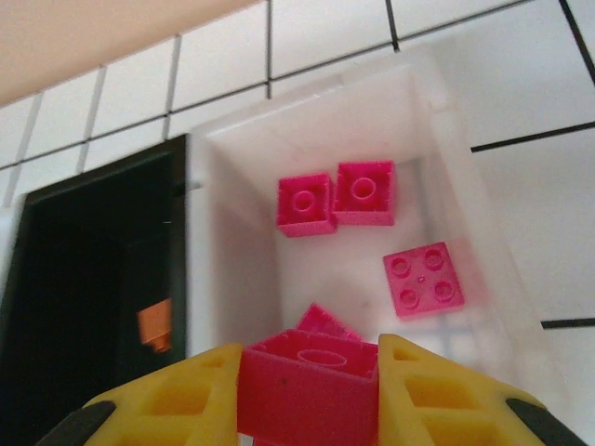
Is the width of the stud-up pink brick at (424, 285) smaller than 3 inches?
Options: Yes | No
Yes
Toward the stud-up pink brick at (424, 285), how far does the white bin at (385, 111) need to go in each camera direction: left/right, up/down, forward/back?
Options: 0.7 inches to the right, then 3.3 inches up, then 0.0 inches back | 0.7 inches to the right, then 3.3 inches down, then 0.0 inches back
0.7 inches to the right, then 3.3 inches down, then 0.0 inches back
